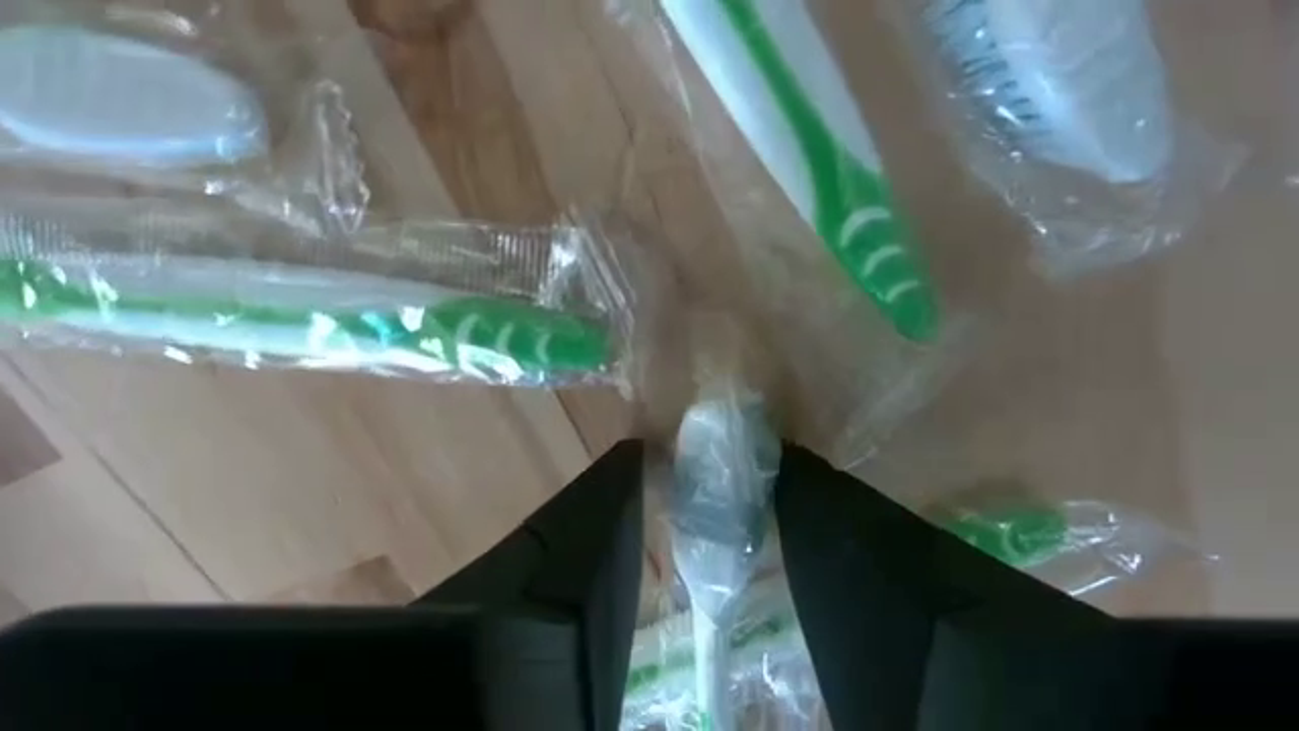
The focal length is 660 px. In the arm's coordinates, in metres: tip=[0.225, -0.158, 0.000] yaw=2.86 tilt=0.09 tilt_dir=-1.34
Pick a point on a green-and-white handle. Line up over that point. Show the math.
Green-and-white handle: at (764, 632)
Where the gripper would land: (714, 485)
Gap right in the image ≈ 0.008 m
Gap up in the image ≈ -0.022 m
Image right, in the arm's axes = (cos(yaw), sin(yaw)) = (cos(2.86), sin(2.86)) = (-0.961, 0.278)
Image up, in the arm's axes = (-sin(yaw), cos(yaw)) = (-0.278, -0.961)
Move = gap right · image right + gap up · image up = 0.008 · (-0.961, 0.278) + (-0.022) · (-0.278, -0.961) = (-0.002, 0.023) m
Target = tip + move = (0.225, -0.158) + (-0.002, 0.023) = (0.223, -0.135) m
Length of the move = √((-0.002)² + 0.023²) = 0.023 m
Lined up to begin with (within 0.02 m)? 0.023 ≥ 0.02, so no
